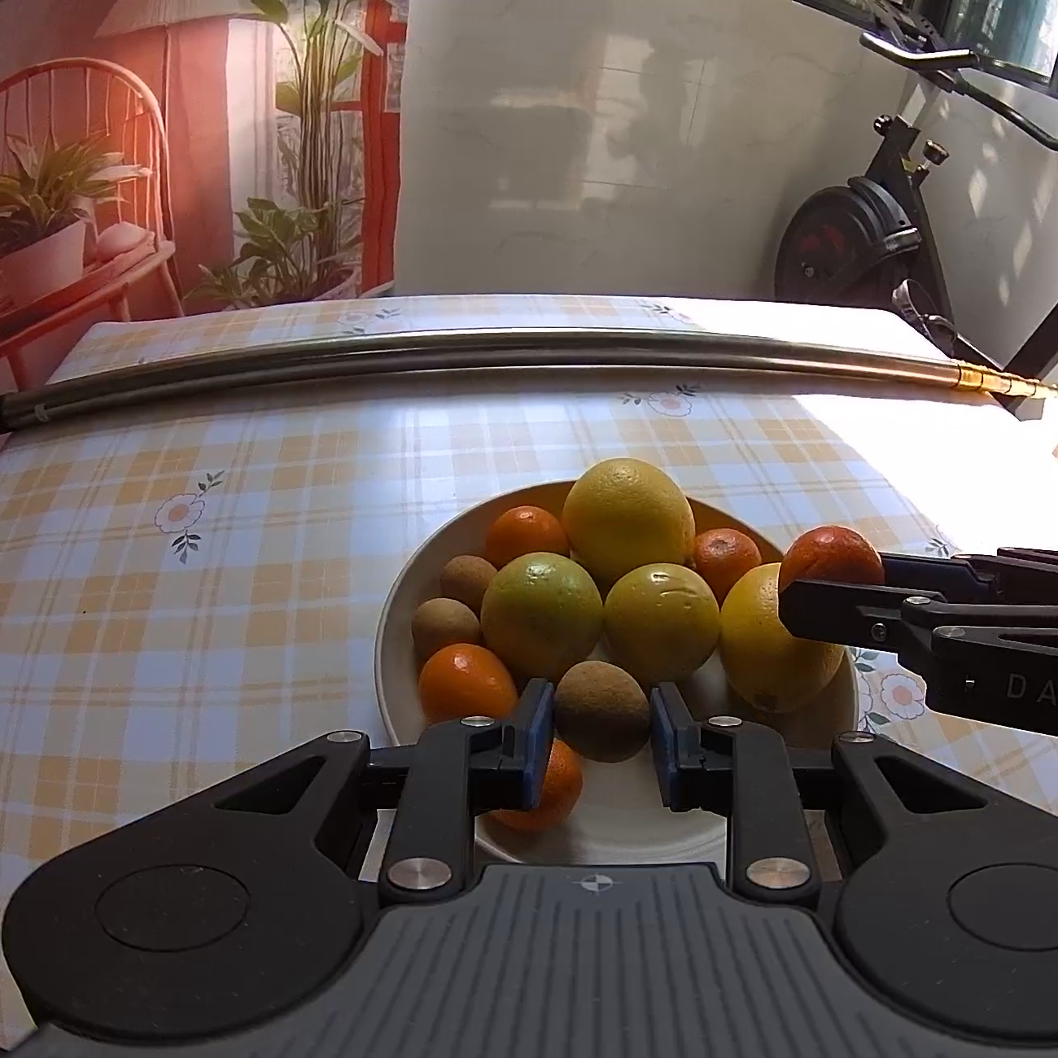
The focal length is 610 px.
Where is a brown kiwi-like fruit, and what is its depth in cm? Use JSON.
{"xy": [602, 710], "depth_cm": 13.7}
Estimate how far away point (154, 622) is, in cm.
22.9
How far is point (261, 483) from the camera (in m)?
0.302
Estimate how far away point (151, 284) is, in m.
0.661
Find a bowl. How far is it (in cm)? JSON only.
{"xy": [620, 820], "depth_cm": 20.8}
